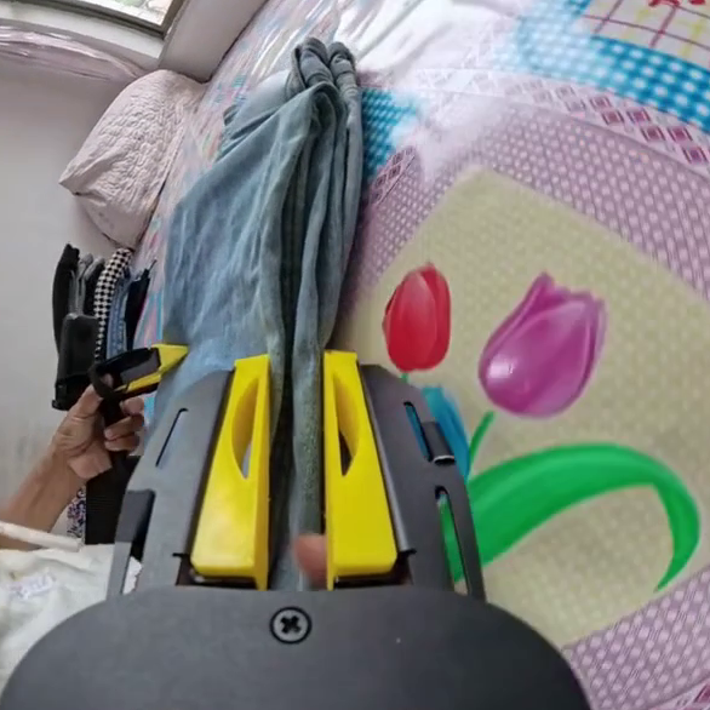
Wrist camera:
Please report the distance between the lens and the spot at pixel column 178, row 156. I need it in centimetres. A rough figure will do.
~126 cm
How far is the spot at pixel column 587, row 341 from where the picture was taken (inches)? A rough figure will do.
~4 in
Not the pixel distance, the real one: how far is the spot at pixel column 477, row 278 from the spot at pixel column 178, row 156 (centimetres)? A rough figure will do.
~163 cm
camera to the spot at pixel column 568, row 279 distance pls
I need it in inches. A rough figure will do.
~4 in
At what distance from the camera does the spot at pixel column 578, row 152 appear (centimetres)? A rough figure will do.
~11 cm
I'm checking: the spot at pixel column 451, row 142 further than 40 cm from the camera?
No
